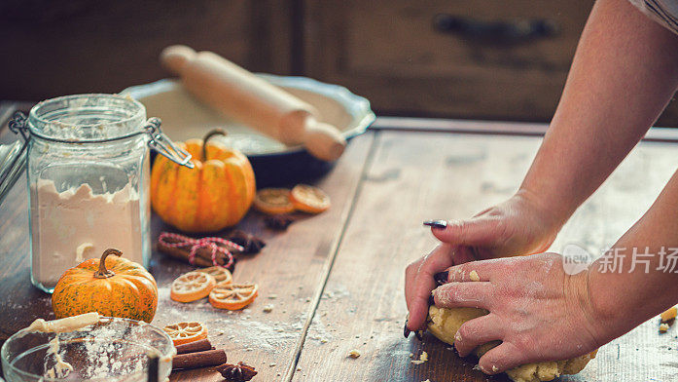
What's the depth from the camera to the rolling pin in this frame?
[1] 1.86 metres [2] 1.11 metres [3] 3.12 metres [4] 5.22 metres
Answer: [1]
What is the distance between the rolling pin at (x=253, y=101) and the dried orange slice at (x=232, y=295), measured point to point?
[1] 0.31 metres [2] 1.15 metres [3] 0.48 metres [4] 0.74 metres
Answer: [3]
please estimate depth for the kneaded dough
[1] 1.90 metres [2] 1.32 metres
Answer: [2]
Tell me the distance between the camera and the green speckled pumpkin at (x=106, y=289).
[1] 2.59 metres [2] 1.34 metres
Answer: [2]
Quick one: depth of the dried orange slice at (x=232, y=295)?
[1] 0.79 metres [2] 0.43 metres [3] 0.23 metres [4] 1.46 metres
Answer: [4]
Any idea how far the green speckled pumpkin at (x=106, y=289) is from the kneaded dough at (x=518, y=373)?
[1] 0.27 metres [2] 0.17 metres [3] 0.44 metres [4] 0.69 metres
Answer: [3]
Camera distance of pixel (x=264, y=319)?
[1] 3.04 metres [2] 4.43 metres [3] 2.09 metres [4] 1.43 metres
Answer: [4]
